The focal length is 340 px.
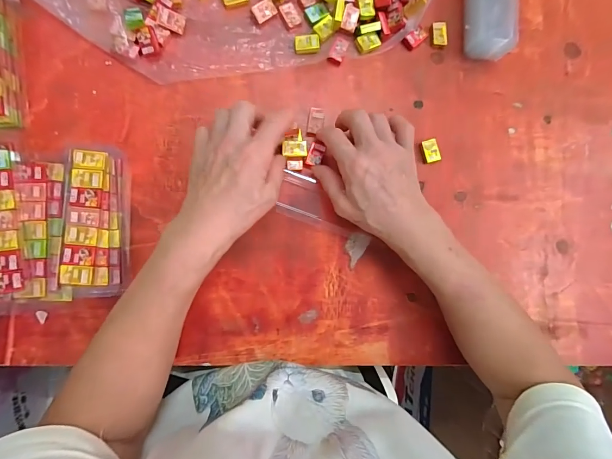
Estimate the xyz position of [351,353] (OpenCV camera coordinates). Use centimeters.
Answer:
(5.0, 13.4, 36.4)

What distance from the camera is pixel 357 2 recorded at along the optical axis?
14.75 inches

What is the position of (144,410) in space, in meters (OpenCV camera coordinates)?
(-0.130, 0.147, 0.281)

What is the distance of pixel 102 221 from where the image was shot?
31.9 centimetres

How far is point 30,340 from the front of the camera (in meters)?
0.33

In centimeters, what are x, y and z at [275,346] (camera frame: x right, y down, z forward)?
(-3.0, 12.2, 35.6)

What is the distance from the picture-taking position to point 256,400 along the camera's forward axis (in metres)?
0.28

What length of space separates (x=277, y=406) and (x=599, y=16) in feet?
1.93

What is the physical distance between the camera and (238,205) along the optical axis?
0.28m

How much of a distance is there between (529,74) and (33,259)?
566 millimetres

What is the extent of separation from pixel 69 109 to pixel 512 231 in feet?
1.63

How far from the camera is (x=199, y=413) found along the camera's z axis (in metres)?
0.33

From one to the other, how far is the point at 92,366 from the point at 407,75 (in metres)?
0.42

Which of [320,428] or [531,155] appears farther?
[531,155]

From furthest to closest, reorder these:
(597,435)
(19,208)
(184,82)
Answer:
(184,82), (19,208), (597,435)

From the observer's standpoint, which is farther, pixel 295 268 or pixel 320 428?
pixel 295 268

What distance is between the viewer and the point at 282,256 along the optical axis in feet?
1.19

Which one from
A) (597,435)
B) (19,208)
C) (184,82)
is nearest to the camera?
(597,435)

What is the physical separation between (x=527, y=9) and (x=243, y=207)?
42.9cm

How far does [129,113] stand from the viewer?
35.7 cm

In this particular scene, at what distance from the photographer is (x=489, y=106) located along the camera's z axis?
0.40 metres

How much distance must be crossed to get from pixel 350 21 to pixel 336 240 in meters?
0.24

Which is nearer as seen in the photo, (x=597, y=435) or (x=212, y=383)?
(x=597, y=435)
